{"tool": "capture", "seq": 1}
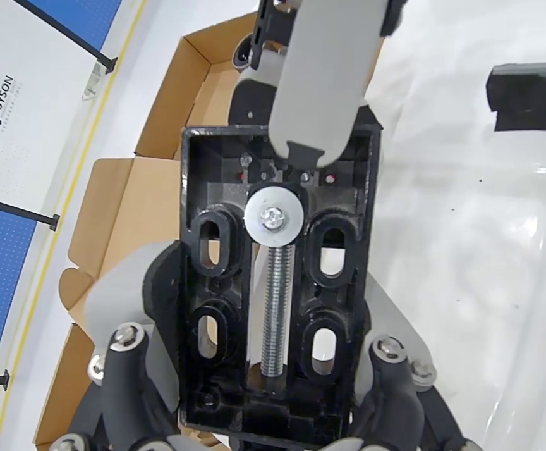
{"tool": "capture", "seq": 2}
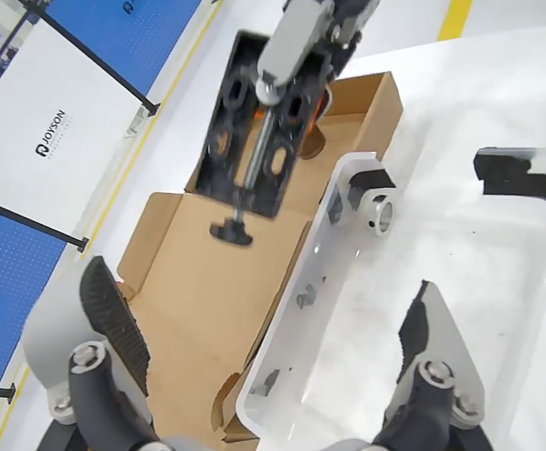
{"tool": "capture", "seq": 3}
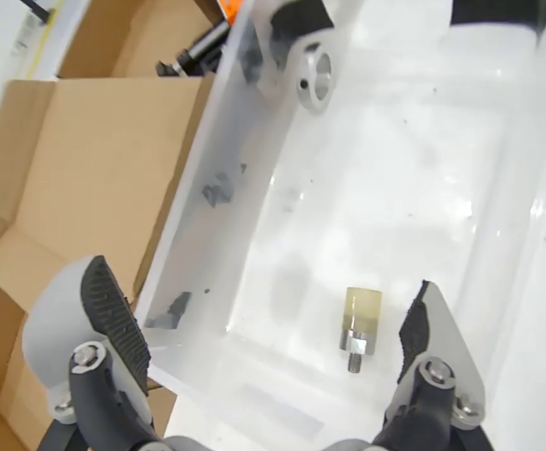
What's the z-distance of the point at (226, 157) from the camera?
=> Roughly 0.240 m from the viewpoint.
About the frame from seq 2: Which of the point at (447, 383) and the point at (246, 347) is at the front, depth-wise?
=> The point at (447, 383) is closer.
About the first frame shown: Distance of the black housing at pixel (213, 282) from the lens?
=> 0.104 m.
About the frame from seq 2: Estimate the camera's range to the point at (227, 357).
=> Maybe 0.352 m.
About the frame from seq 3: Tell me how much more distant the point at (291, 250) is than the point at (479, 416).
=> Something like 0.192 m.
